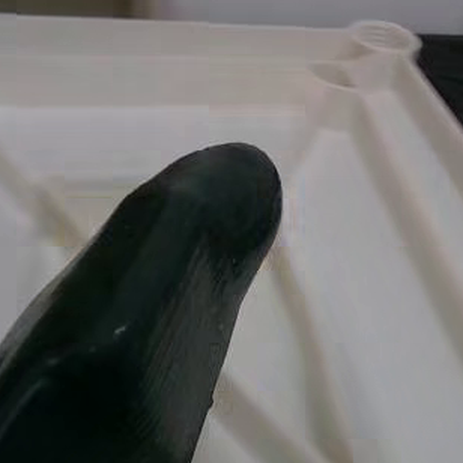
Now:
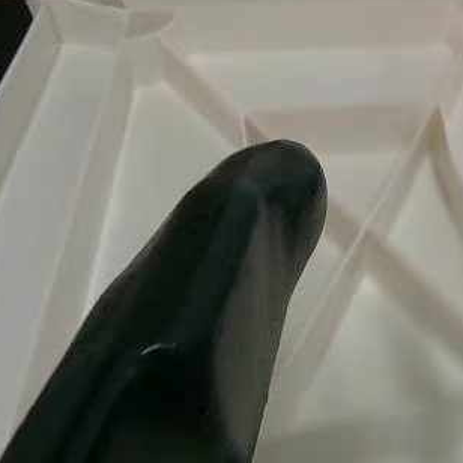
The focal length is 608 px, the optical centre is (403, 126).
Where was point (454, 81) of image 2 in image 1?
[297, 147]
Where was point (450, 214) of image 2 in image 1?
[280, 294]
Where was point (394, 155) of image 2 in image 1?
hidden
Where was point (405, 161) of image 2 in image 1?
hidden
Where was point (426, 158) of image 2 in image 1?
hidden
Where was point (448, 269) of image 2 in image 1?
[272, 360]
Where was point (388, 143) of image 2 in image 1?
hidden
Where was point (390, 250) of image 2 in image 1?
hidden
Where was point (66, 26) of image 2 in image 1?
out of view
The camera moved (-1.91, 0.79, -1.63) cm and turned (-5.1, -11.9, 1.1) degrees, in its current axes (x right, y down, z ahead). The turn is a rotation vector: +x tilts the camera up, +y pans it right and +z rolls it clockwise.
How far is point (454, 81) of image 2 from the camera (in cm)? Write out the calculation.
Same point in image 1: (297, 147)
Lens distortion: small
Corrected for the turn = (297, 147) rotated by (5.1, 11.9, -1.1) degrees = (424, 94)
Parallax in x = 424 − 454 = -30 px
Pixels from centre = 424 − 403 = 21 px
Depth = (focal length × move right − pixels from centre × move ahead) ÷ parallax = (608 × (-1.91) − 21 × (-1.63)) ÷ (-30) = (-1161.28 − (-34.23)) ÷ (-30) = -1127.05 ÷ (-30) = 37.6 cm
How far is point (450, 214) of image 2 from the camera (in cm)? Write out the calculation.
Same point in image 1: (280, 294)
Lens distortion: small
Corrected for the turn = (280, 294) rotated by (5.1, 11.9, -1.1) degrees = (412, 235)
Parallax in x = 412 − 450 = -38 px
Pixels from centre = 412 − 403 = 9 px
Depth = (focal length × move right − pixels from centre × move ahead) ÷ parallax = (608 × (-1.91) − 9 × (-1.63)) ÷ (-38) = (-1161.28 − (-14.67)) ÷ (-38) = -1146.61 ÷ (-38) = 30.2 cm
